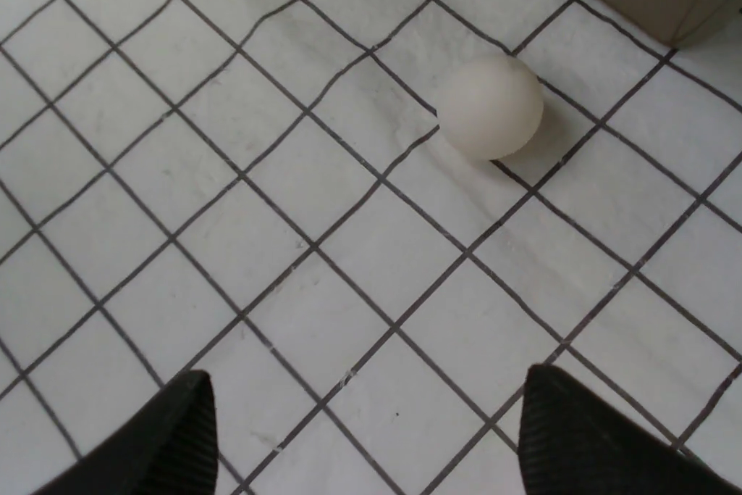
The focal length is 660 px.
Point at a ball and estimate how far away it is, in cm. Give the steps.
Pixel: (489, 98)
Edge pixels: (442, 132), (539, 83)
Apparent size = √((539 − 442)² + (132 − 83)²) = 109 px
Physical size ≈ 3.8 cm
Depth = focal length × physical size ÷ apparent size = 660 × 3.8 ÷ 109 = 23.0 cm
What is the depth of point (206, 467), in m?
0.111
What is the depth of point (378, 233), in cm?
24.9
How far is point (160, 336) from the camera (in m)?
0.249
